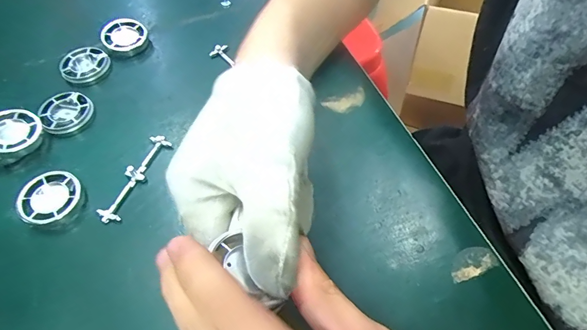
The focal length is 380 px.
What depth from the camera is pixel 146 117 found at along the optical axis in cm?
30.6

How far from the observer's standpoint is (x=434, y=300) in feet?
0.716

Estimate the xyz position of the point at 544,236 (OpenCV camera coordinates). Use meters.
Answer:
(0.171, 0.048, 0.263)

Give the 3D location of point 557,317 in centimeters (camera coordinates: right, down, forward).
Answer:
(17.4, 10.1, 25.4)

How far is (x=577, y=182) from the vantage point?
247 millimetres

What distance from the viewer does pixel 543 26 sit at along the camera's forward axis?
211 mm

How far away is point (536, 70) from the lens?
223mm

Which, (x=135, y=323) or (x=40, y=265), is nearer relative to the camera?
(x=135, y=323)

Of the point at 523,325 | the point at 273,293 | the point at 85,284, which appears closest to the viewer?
the point at 273,293

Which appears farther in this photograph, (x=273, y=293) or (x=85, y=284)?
(x=85, y=284)

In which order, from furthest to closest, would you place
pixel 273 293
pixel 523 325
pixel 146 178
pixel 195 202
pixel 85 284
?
pixel 146 178 → pixel 85 284 → pixel 523 325 → pixel 195 202 → pixel 273 293

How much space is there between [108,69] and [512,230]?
345 millimetres

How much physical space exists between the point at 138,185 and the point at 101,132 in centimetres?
6.1

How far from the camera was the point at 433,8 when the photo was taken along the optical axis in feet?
2.987

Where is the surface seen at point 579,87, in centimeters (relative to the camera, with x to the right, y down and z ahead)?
(16.5, -4.5, 22.2)

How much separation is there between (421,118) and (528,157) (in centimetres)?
101.3

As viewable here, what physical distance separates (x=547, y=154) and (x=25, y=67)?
1.389 feet

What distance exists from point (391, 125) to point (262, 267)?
0.173 m

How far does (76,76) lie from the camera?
1.067 ft

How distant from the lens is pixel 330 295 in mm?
162

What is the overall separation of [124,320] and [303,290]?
122mm

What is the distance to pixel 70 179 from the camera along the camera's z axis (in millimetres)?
262

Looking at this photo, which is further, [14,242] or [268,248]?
[14,242]
